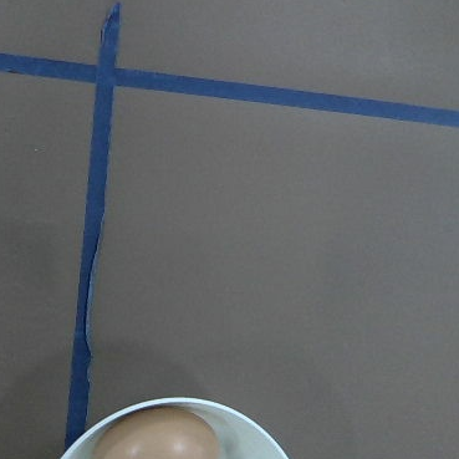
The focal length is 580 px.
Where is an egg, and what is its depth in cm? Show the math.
Position in the image: (157, 454)
Edge pixels: (92, 457), (218, 457)
Span in pixels = 218 - 92 = 126 px
True span ≈ 5.6 cm
Distance from the camera = focal length · true span / span in pixels = 580 · 5.6 / 126 = 25.8 cm
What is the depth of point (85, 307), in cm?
29.4
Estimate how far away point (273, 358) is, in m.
0.31
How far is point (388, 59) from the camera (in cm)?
34.1
